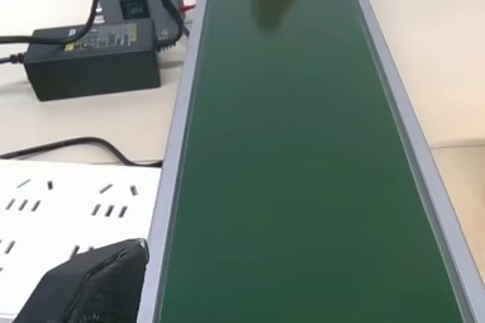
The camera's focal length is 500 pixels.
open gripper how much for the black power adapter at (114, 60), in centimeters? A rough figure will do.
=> 4 centimeters
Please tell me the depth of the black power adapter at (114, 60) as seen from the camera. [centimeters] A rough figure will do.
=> 35 centimeters
